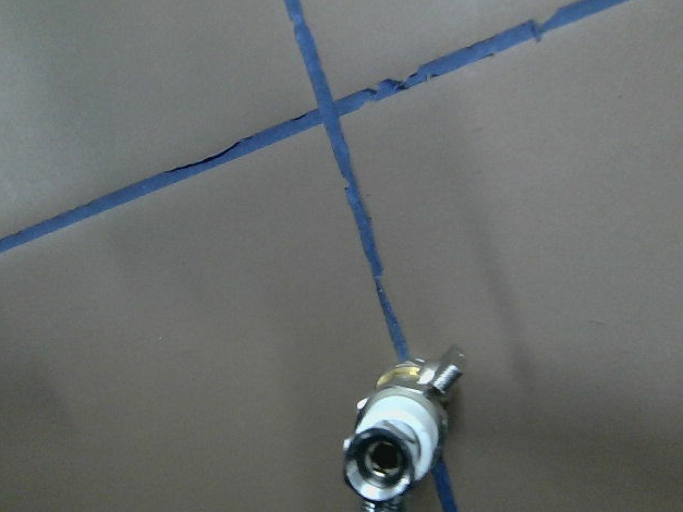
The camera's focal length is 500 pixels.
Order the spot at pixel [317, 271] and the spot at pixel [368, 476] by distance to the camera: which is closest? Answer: spot at pixel [368, 476]
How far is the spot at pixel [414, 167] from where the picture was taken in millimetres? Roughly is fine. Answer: 298
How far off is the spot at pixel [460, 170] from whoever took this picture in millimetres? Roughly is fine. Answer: 291
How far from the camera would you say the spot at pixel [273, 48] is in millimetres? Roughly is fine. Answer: 318
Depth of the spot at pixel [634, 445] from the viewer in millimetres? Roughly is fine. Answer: 272
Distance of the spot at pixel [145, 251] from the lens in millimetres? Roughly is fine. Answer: 343
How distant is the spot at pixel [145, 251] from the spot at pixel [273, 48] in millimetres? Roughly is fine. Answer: 158
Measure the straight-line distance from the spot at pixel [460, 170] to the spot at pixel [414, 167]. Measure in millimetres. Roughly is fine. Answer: 27
